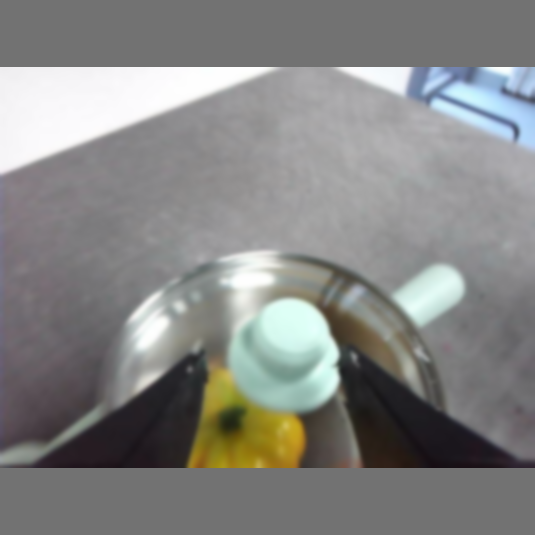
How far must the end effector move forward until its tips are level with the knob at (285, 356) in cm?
1.8 cm.
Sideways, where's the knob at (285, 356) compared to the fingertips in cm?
Right 0.3 cm.
